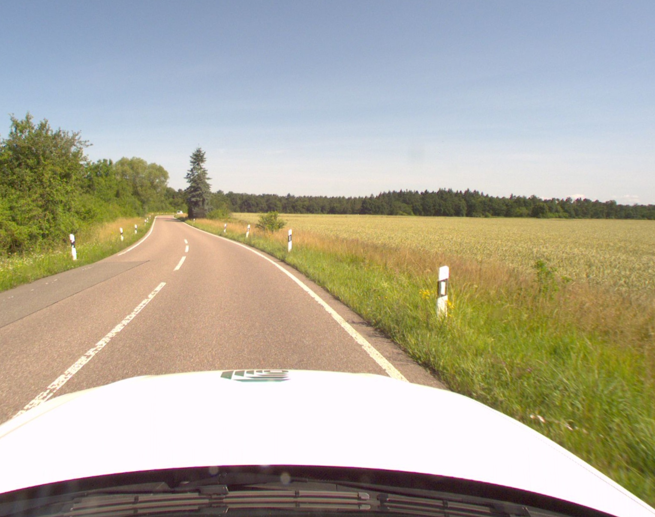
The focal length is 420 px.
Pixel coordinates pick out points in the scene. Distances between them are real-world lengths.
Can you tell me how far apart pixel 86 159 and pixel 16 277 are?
50.6 feet

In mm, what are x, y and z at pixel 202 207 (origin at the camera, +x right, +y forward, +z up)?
(-23644, 74177, 9121)

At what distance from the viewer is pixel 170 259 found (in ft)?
46.5

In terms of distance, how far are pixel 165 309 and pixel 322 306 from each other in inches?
102

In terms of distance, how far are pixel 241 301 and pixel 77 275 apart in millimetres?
6404

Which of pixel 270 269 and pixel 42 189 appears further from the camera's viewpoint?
pixel 42 189

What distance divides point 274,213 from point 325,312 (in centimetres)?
2302

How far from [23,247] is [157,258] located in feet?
19.0

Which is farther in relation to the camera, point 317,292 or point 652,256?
point 652,256

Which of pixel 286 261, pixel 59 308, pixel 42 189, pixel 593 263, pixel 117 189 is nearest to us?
pixel 59 308

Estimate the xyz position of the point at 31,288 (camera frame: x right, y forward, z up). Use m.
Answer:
(-6.87, 8.70, -0.76)

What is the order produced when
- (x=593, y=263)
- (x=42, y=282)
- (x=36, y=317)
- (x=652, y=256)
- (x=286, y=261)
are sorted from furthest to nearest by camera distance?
(x=652, y=256), (x=593, y=263), (x=286, y=261), (x=42, y=282), (x=36, y=317)

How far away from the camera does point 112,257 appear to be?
49.7 feet

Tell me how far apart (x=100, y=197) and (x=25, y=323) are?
6195 cm

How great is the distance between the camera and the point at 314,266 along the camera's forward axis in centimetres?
1151

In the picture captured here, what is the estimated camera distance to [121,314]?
6.22 metres

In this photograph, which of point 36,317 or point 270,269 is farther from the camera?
point 270,269

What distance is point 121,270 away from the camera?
11.6 m

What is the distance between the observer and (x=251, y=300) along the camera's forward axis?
7345 mm

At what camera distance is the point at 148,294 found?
7.78 meters

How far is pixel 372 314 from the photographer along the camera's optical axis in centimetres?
618

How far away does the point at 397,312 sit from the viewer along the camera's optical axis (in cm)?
561

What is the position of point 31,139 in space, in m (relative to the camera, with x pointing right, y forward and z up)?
(-13.74, 16.65, 5.33)
